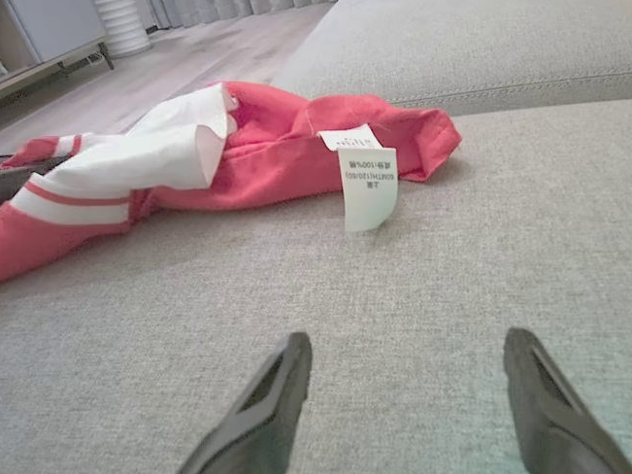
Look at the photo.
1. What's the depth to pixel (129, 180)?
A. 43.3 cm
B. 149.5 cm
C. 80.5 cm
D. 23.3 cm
D. 23.3 cm
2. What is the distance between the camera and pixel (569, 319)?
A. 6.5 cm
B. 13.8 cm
B. 13.8 cm
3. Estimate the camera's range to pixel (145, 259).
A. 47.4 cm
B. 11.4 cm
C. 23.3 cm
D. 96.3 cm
C. 23.3 cm
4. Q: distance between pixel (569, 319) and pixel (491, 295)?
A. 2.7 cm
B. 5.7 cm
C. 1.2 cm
A. 2.7 cm
